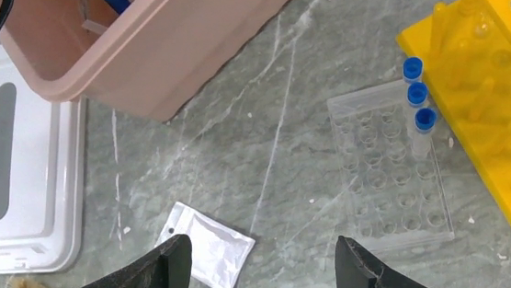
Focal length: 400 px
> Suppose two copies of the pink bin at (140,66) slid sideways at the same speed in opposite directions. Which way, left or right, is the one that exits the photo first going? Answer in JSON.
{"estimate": "left"}
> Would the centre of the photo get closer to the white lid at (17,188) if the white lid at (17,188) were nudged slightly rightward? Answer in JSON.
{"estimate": "yes"}
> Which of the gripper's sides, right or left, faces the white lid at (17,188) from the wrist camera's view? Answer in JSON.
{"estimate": "left"}
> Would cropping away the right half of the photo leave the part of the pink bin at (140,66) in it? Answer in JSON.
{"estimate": "yes"}
